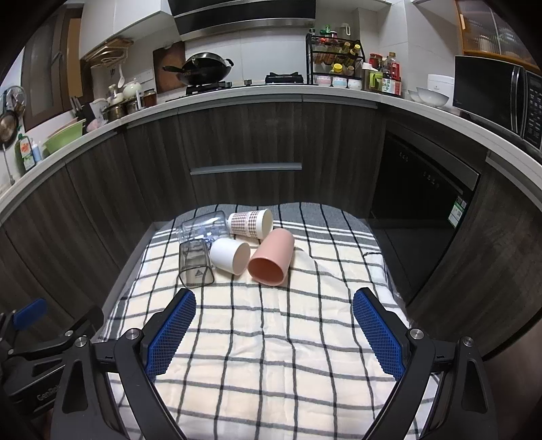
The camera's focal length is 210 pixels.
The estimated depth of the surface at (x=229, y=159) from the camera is 99 centimetres.
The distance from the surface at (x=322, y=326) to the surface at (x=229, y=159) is 90 centimetres.
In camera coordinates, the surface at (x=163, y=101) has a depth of 119 centimetres.
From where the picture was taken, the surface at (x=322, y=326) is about 32 centimetres away.
